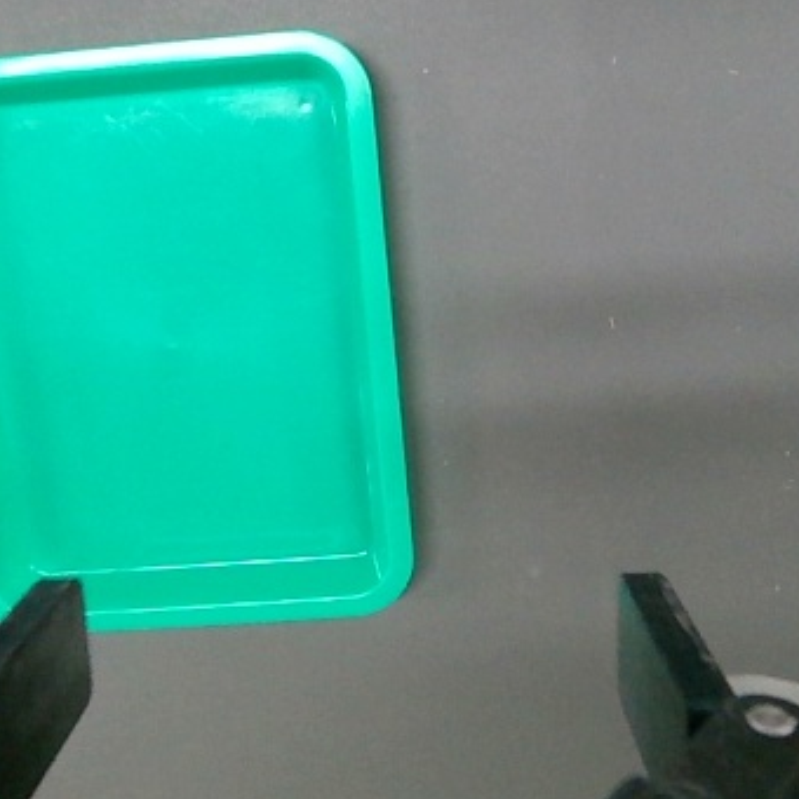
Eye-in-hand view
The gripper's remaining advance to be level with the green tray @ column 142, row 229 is 36 cm.
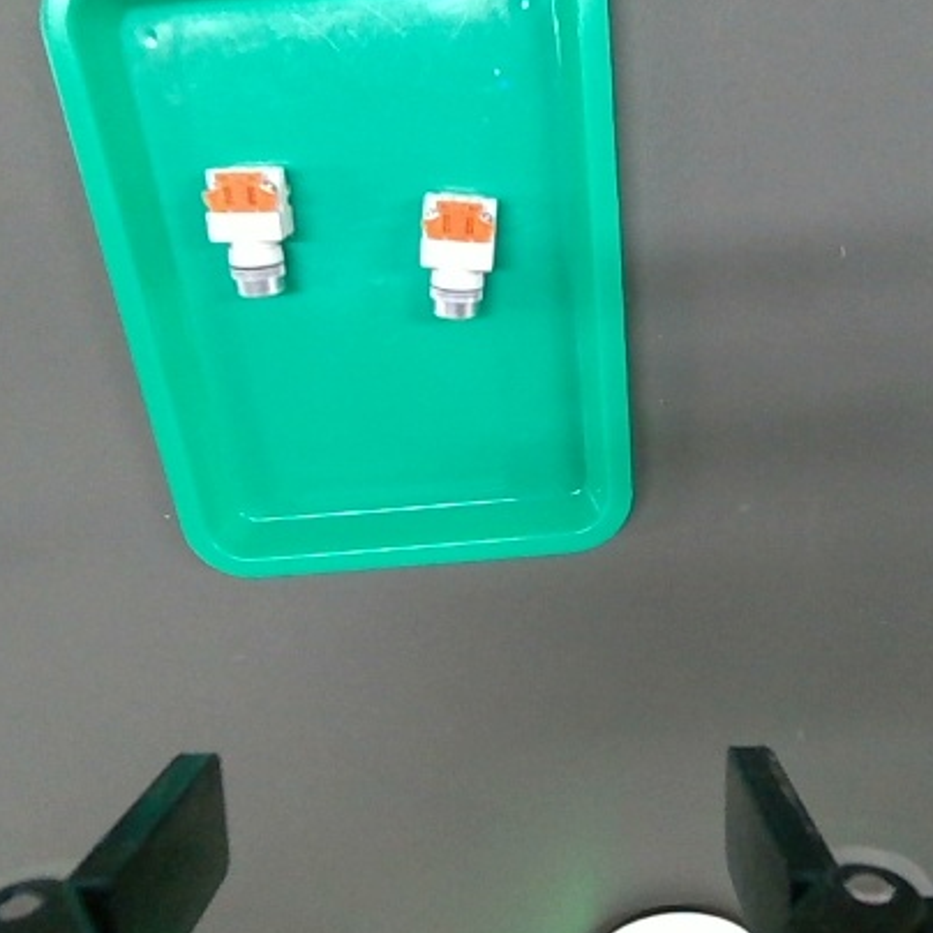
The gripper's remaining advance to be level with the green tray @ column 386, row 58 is 30 cm.
